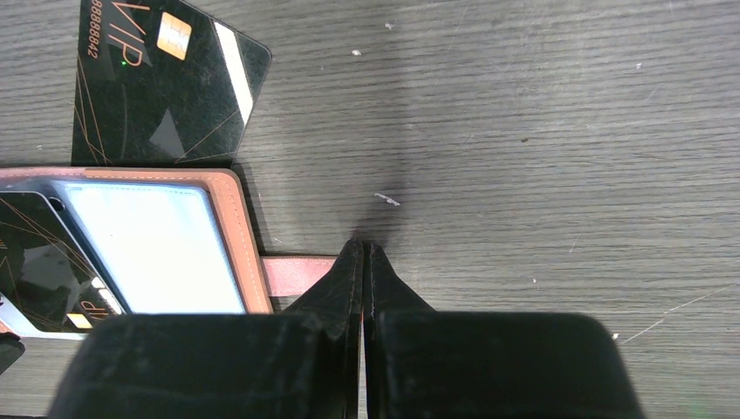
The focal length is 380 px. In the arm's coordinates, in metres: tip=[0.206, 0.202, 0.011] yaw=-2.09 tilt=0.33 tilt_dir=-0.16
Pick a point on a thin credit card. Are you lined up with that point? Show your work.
Thin credit card: at (173, 70)
Where the gripper would land: (365, 250)
Gap right in the image ~ -0.060 m
Gap up in the image ~ 0.068 m
Image right, in the arm's axes = (cos(yaw), sin(yaw)) = (cos(-2.09), sin(-2.09)) = (-0.496, -0.868)
Image up, in the arm's axes = (-sin(yaw), cos(yaw)) = (0.868, -0.496)
Move = gap right * image right + gap up * image up = -0.060 * (-0.496, -0.868) + 0.068 * (0.868, -0.496) = (0.089, 0.018) m
New position = tip + move = (0.206, 0.202) + (0.089, 0.018) = (0.295, 0.220) m
Length of the move = sqrt(0.089**2 + 0.018**2) = 0.091 m
Lined up (within 0.02 m)? 0.091 >= 0.02, so no
